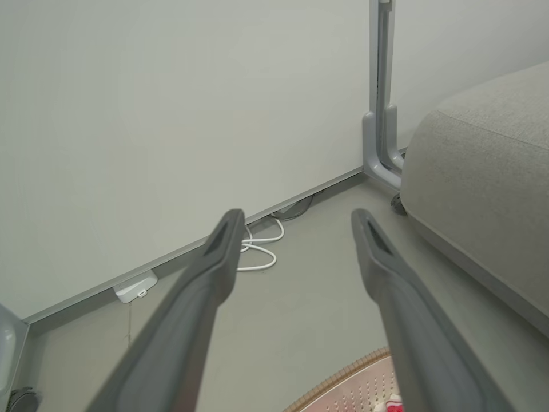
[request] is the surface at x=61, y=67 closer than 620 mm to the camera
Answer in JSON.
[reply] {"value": true}
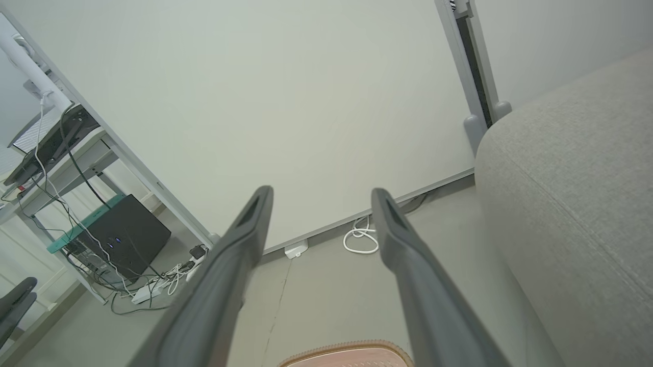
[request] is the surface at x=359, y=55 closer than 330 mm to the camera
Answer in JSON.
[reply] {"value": false}
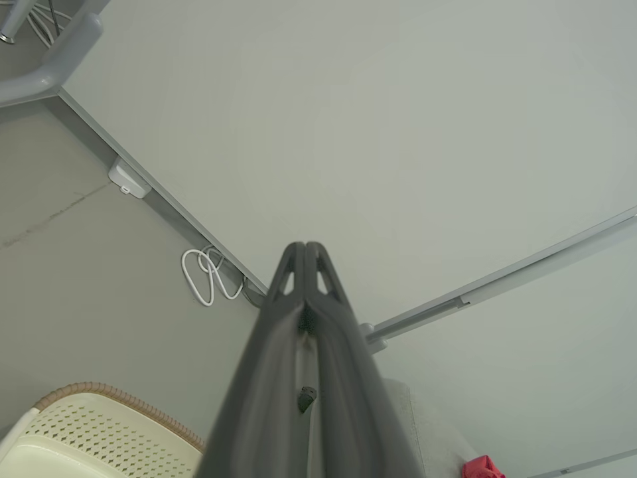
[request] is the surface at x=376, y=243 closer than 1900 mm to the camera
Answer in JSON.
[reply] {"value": true}
